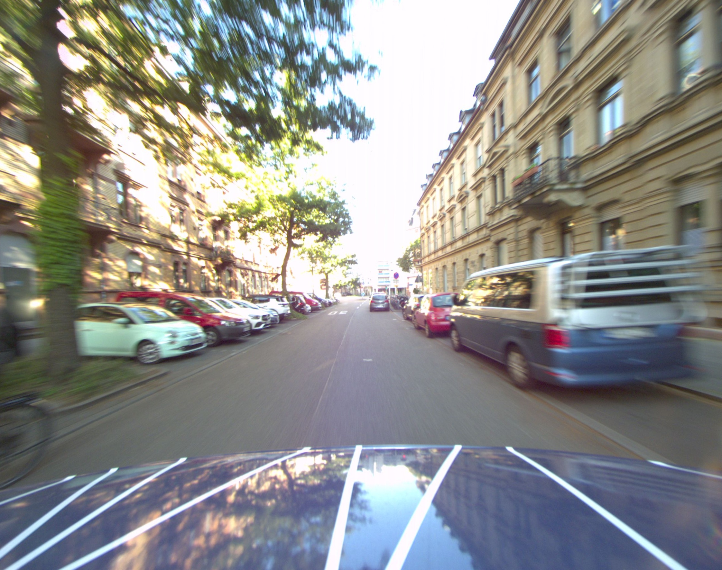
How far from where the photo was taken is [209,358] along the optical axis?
834 centimetres

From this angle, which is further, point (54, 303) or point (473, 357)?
point (473, 357)

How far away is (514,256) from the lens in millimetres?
14617

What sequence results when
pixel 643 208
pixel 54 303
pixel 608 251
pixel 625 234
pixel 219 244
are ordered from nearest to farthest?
pixel 54 303, pixel 643 208, pixel 625 234, pixel 608 251, pixel 219 244

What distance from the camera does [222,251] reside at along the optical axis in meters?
24.1

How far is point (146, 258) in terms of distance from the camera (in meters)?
16.5

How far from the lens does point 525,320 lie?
416 cm

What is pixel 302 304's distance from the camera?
21565 millimetres

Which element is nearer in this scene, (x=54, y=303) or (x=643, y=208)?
(x=54, y=303)

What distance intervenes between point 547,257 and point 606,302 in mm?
9937

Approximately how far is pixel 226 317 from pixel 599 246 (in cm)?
1279

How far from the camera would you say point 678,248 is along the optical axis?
7.36 m

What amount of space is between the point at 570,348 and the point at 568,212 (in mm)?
9656

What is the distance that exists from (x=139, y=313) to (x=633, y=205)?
13.7 m

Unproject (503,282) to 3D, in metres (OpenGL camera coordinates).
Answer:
(2.38, 0.03, -4.92)

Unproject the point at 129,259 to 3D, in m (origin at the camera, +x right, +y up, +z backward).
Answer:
(-12.28, 1.32, -15.49)

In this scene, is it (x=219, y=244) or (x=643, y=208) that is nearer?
(x=643, y=208)

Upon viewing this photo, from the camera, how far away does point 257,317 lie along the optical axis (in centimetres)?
1190

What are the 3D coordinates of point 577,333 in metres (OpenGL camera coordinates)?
(2.48, -0.56, -3.35)

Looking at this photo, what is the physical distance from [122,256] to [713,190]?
70.1ft

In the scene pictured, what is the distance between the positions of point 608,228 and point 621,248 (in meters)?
1.01

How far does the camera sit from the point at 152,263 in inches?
668

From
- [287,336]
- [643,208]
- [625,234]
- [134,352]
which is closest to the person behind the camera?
[134,352]
